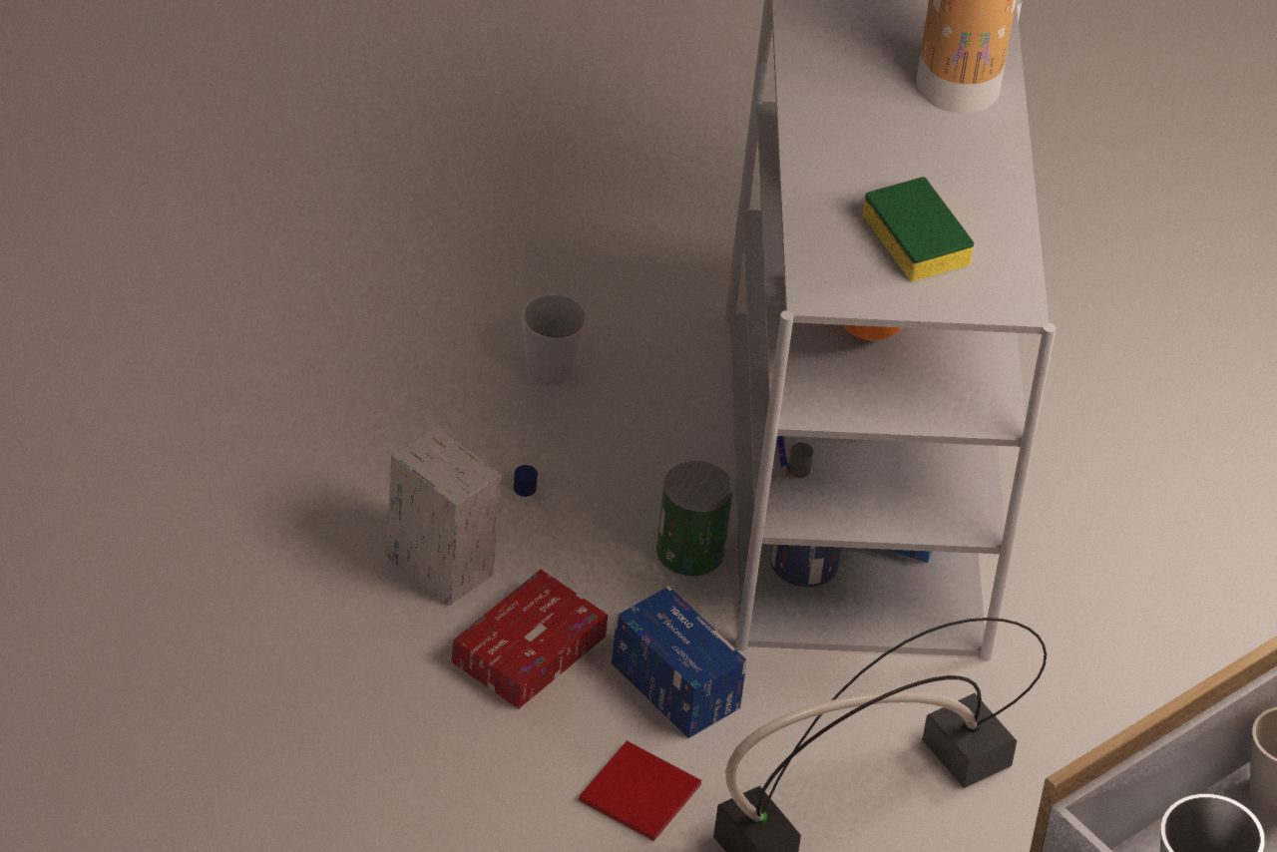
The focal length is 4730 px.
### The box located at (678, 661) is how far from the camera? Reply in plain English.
In camera coordinates, the box located at (678, 661) has a depth of 4.90 m.

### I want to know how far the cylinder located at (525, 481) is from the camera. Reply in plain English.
Along the camera's viewing axis, the cylinder located at (525, 481) is 5.14 m out.

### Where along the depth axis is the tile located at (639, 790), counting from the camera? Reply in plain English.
The distance from the camera to the tile located at (639, 790) is 4.86 m.

